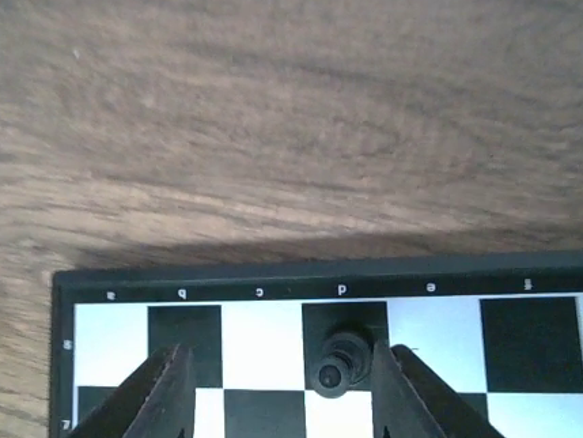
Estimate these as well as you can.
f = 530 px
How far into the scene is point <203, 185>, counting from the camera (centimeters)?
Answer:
23.2 centimetres
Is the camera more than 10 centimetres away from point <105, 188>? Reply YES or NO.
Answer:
YES
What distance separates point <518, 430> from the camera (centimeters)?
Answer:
18.3 centimetres
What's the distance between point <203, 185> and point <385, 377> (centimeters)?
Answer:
15.6 centimetres
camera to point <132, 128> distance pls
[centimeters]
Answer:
24.1 centimetres
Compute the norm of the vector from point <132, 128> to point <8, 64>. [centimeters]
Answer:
8.1 centimetres
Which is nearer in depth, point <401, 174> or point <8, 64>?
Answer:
point <401, 174>
